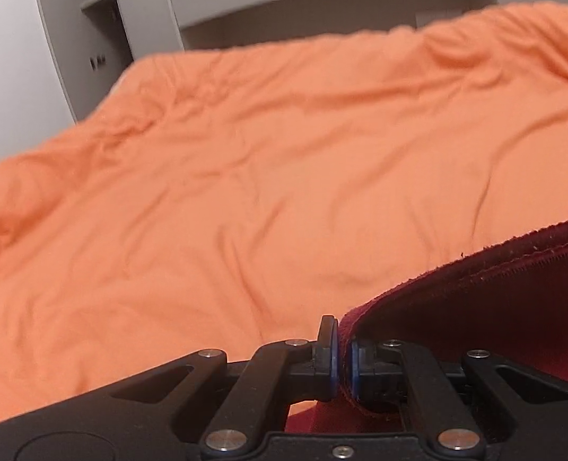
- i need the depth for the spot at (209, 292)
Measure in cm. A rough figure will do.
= 37
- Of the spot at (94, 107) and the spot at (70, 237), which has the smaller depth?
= spot at (70, 237)
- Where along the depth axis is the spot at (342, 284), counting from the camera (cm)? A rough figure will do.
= 34
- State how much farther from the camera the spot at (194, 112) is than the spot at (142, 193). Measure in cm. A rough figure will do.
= 32
